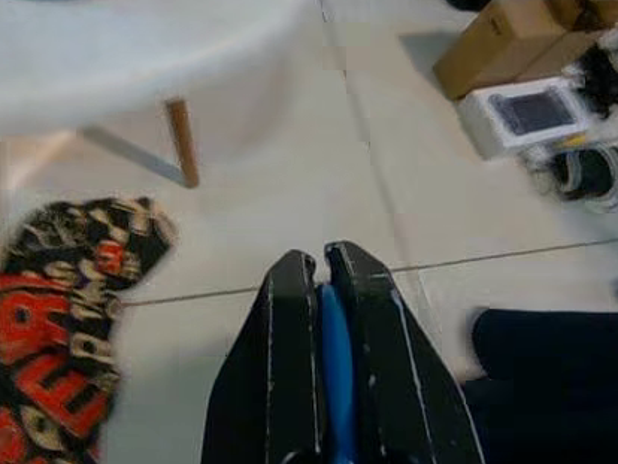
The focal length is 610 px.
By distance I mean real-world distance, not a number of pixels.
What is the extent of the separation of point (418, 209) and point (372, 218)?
0.09 metres

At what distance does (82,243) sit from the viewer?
2.390 ft

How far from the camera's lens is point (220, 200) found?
0.87 m

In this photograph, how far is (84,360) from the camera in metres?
0.69

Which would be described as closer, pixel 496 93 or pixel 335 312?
pixel 335 312

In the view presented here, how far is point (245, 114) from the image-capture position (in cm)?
93.9

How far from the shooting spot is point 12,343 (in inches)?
25.35

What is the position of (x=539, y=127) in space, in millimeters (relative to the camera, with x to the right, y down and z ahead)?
(415, -189, 1104)

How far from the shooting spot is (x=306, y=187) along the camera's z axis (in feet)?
3.05

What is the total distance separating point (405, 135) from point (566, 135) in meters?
0.32

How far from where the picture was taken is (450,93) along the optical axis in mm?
1113

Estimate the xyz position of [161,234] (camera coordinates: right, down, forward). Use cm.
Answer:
(-19.8, 0.4, 80.6)

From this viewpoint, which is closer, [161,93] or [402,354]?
[402,354]

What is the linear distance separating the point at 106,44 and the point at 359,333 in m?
0.44

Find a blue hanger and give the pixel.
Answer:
[335,354]

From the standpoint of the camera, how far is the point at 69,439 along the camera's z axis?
2.193 ft

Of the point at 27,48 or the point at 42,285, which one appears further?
the point at 42,285

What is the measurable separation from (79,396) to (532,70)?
3.039 feet
